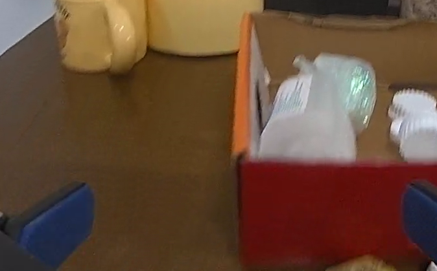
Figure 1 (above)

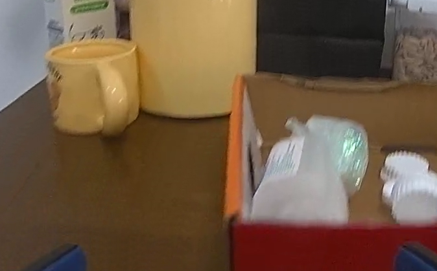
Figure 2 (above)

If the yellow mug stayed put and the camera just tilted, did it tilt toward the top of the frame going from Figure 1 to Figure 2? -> Yes
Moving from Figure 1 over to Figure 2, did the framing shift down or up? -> Up
